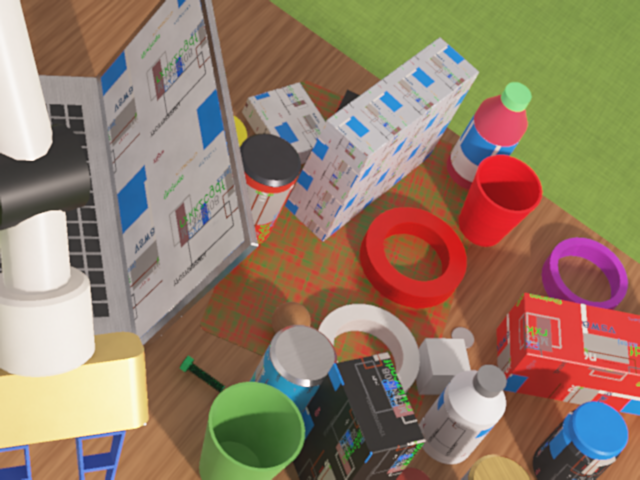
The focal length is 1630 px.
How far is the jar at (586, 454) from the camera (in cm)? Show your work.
Actual size ≈ 6.2 cm
Endpoints: (558, 426), (603, 471)
Size in the image = √((603 − 558)² + (471 − 426)²) = 64 px
Distance = focal length × actual size ÷ size in the image = 1630 × 6.2 ÷ 64 = 157.9 cm
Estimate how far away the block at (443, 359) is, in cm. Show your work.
Actual size ≈ 5.4 cm
Endpoints: (443, 339), (443, 391)
Size in the image = 391 − 339 = 52 px
Distance = focal length × actual size ÷ size in the image = 1630 × 5.4 ÷ 52 = 169.3 cm
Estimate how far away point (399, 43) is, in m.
2.871
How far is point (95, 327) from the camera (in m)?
1.610
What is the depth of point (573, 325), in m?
1.703
